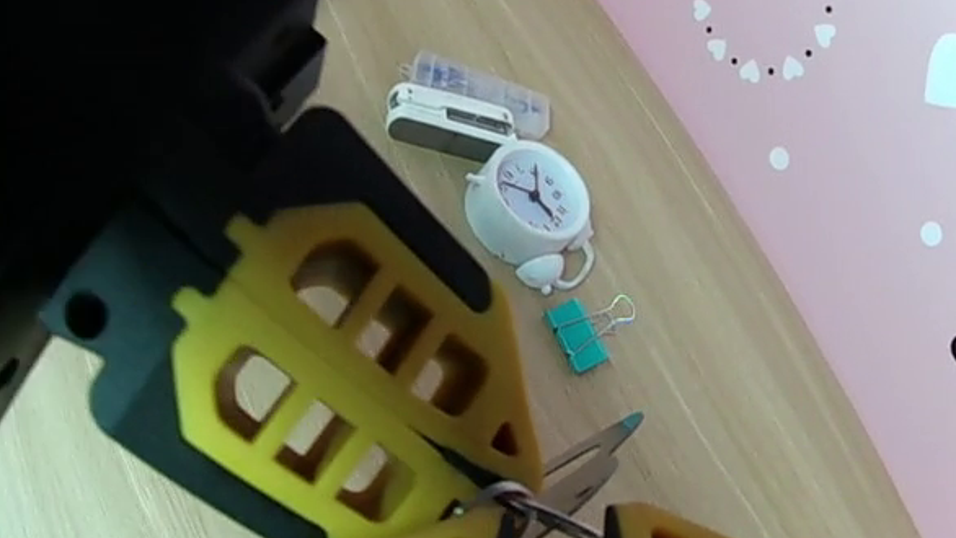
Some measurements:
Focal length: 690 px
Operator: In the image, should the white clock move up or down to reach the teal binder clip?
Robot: down
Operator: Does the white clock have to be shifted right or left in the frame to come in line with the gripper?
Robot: right
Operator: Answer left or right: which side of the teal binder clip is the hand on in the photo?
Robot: left
